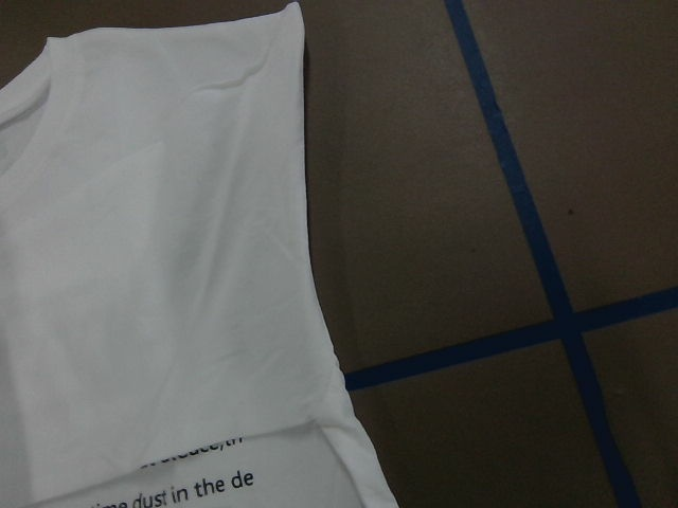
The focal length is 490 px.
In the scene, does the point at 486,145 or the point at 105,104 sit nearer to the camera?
the point at 486,145

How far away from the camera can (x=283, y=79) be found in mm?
320

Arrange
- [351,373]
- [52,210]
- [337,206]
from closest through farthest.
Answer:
[351,373], [337,206], [52,210]

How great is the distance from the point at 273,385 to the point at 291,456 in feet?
0.13

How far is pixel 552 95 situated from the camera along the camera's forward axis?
0.28m

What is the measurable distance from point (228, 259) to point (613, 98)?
24.0 cm

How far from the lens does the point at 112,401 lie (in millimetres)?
298

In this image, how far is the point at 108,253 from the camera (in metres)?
0.32

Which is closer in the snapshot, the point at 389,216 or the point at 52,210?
the point at 389,216

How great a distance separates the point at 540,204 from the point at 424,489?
0.16 m

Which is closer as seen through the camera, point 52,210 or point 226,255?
point 226,255

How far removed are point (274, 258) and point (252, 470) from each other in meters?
0.12

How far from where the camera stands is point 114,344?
307mm

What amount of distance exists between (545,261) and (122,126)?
0.29 meters

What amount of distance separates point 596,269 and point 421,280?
0.09m

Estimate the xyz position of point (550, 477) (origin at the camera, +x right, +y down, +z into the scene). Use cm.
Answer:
(10.3, 11.0, 23.9)

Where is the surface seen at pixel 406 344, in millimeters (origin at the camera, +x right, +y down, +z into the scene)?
(36, 51, 269)

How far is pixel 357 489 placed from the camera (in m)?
0.26

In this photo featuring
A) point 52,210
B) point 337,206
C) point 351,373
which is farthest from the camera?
point 52,210

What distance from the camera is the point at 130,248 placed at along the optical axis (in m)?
0.32

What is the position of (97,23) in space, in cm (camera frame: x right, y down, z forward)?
(-18.5, -17.5, 37.4)

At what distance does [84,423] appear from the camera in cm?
30.0

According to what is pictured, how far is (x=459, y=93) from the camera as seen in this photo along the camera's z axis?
0.29 metres
